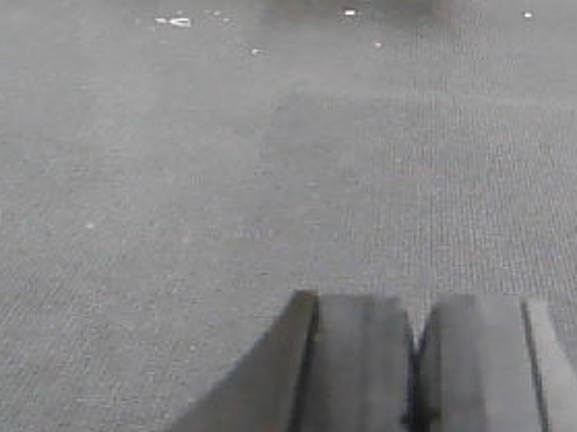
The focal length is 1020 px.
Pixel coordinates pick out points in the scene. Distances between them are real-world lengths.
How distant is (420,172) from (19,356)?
225 millimetres

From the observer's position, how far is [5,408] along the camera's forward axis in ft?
1.103

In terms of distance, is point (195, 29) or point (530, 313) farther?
point (195, 29)

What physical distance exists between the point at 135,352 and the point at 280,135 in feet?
0.678

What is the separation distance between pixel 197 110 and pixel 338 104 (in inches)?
3.18

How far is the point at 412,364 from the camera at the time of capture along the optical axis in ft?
0.333

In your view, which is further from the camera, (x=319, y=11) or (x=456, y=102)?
(x=319, y=11)

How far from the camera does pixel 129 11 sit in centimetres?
74.1

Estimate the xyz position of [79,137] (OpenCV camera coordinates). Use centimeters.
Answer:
(-10.5, -4.0, 53.1)

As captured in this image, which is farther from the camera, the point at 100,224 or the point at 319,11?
the point at 319,11

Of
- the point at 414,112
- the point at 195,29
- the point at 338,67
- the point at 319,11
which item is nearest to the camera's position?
the point at 414,112

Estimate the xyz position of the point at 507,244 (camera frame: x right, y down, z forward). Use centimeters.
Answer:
(9.5, 1.3, 44.2)

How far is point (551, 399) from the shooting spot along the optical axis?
0.309 feet

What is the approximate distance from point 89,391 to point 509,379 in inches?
10.40

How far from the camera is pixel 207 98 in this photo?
0.589 meters

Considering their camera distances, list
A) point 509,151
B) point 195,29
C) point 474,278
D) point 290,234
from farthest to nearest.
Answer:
point 195,29 → point 509,151 → point 290,234 → point 474,278

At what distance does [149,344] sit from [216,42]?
1.156 feet

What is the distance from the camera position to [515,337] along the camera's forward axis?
10.3 cm

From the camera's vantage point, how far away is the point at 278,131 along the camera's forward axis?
0.550m

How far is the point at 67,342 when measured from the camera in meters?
0.370

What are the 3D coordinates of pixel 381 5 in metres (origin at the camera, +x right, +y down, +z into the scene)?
(0.072, -0.165, 0.790)

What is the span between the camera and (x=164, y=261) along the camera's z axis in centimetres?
42.1

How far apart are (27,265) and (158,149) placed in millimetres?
123
